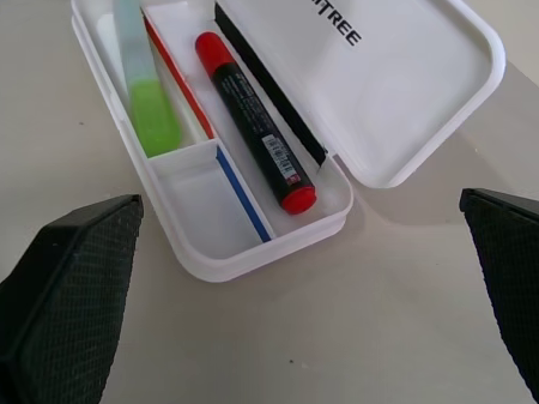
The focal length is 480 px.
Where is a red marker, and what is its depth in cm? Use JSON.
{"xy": [292, 188], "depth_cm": 21.8}
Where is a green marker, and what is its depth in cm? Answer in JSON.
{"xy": [157, 128], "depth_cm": 22.9}
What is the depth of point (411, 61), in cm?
22.2
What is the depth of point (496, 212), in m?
0.09
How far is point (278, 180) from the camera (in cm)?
22.2
